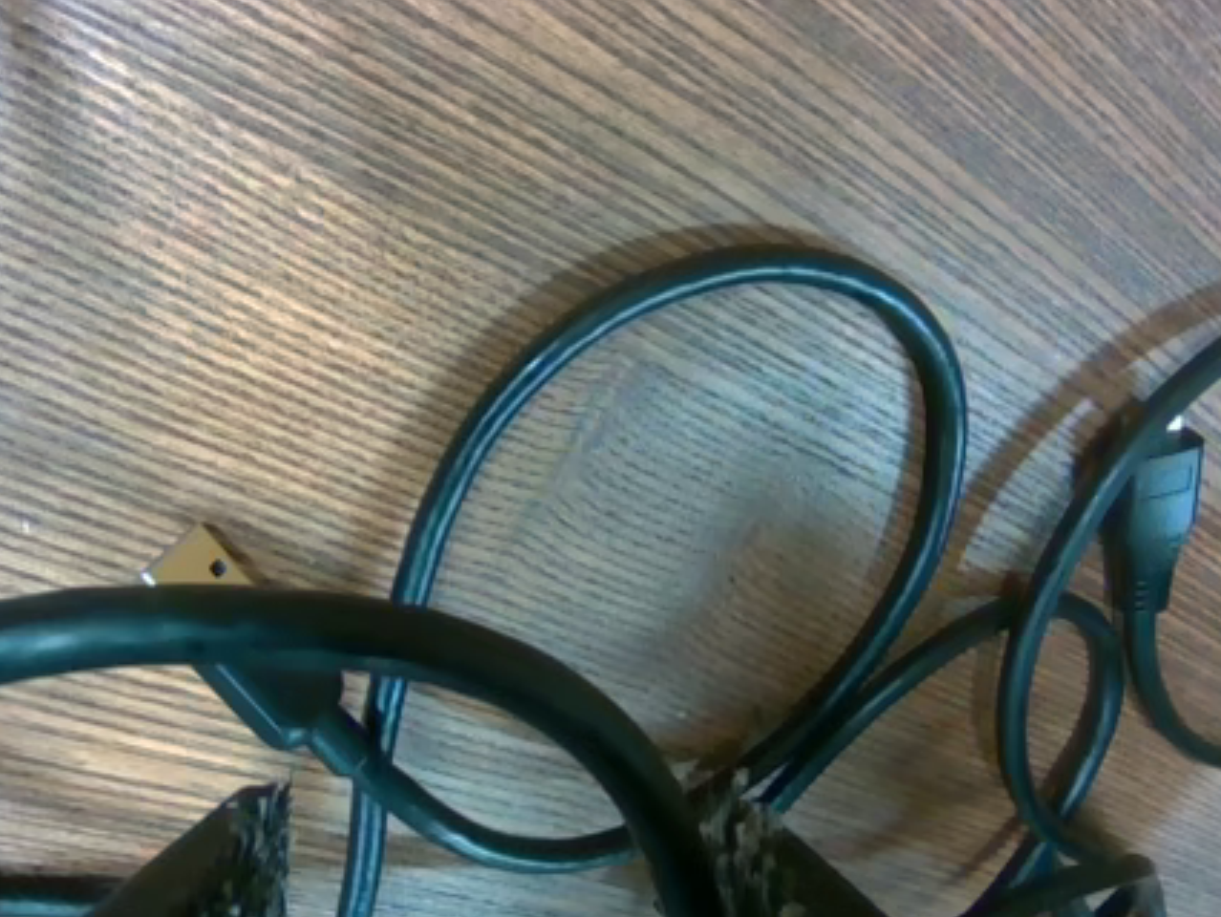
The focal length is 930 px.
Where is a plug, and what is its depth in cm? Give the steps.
Location: (1147, 525)
Edge pixels: (1121, 608), (1181, 420)
Span in the image = √((1181 − 1121)² + (608 − 420)²) = 197 px
Physical span ≈ 3.9 cm
Distance from the camera = focal length × physical span / span in the image = 930 × 3.9 / 197 = 18.4 cm
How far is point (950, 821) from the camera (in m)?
0.21
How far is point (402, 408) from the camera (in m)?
0.13
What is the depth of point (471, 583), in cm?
14.7
